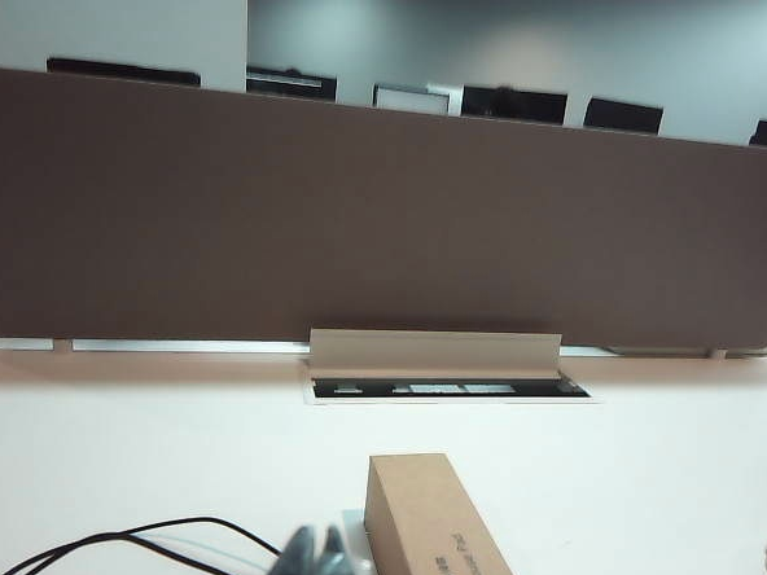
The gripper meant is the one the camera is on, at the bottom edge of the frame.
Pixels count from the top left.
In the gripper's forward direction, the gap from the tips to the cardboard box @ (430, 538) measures 0.211 m.
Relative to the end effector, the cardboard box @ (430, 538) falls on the right.
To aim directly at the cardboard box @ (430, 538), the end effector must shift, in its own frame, down.
